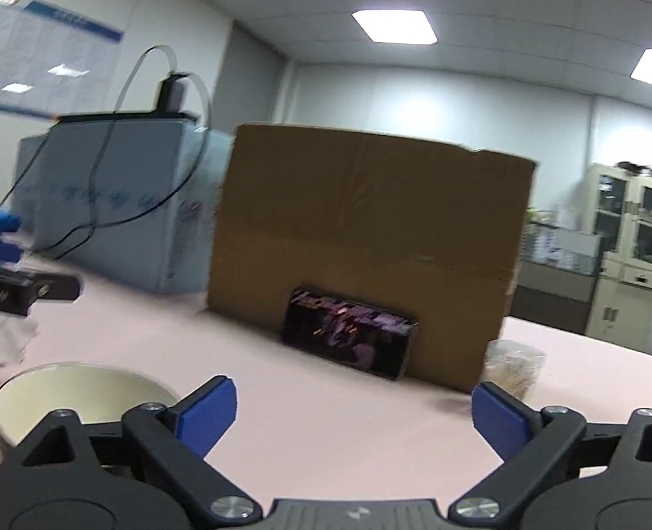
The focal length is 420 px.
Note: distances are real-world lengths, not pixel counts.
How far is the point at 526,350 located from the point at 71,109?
3077 mm

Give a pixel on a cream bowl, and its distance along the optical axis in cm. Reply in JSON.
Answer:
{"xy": [75, 392], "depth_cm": 23.1}

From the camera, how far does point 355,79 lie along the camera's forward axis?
4293 mm

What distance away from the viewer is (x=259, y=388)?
40.0 centimetres

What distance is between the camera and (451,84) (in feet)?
12.675

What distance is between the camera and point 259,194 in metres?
0.590

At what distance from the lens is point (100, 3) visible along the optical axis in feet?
7.500

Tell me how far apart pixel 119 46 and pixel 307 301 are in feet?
10.094

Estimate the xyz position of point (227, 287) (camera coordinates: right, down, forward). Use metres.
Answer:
(-0.148, 0.032, 0.617)

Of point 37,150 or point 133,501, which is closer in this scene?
point 133,501

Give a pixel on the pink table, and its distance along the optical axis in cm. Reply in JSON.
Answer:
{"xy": [333, 392], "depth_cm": 42.3}

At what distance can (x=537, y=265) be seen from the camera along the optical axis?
2230mm

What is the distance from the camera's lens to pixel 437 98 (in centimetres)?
392.3

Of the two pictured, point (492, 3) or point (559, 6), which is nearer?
point (559, 6)

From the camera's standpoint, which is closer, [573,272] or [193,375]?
[193,375]

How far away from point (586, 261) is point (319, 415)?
2367 mm

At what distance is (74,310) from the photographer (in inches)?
19.50

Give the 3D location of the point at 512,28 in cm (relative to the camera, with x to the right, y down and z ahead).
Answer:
(144.2, -192.8, 274.6)

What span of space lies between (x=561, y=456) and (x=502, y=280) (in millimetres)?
418
